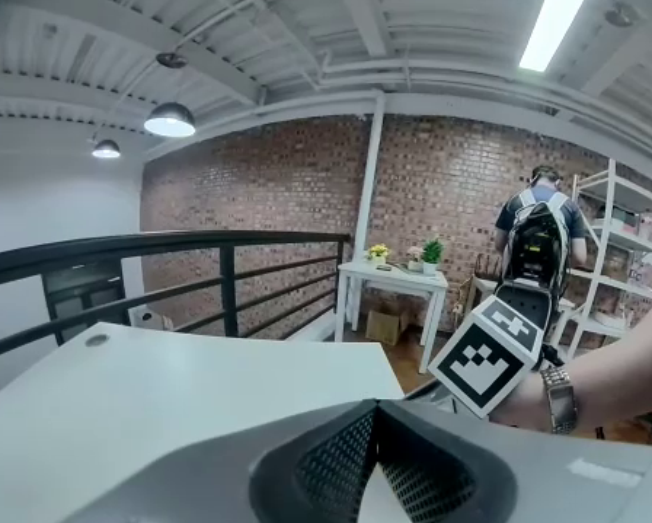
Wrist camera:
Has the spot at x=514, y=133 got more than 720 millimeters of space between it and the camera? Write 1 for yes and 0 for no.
1
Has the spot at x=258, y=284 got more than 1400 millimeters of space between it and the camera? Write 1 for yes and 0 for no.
1
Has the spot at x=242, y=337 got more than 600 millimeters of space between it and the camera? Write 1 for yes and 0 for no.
1
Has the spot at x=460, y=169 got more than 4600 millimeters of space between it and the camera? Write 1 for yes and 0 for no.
0
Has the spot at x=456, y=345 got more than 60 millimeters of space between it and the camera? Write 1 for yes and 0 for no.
1
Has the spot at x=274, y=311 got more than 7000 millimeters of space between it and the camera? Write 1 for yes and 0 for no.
0
